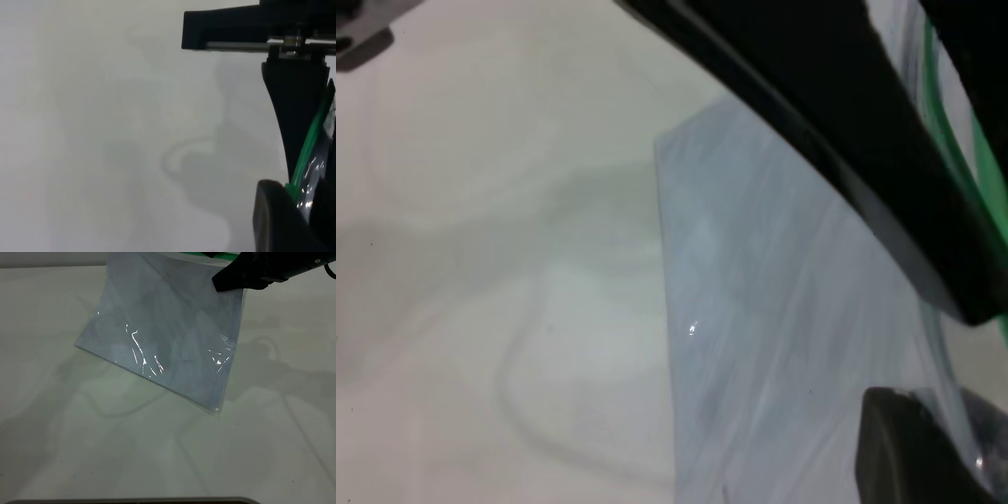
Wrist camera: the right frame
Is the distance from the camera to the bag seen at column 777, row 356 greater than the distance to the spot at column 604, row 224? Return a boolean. False
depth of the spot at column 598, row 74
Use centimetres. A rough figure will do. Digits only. 44
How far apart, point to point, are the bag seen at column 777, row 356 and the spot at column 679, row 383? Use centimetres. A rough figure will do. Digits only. 5
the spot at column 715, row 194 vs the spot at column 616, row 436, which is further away spot at column 715, row 194
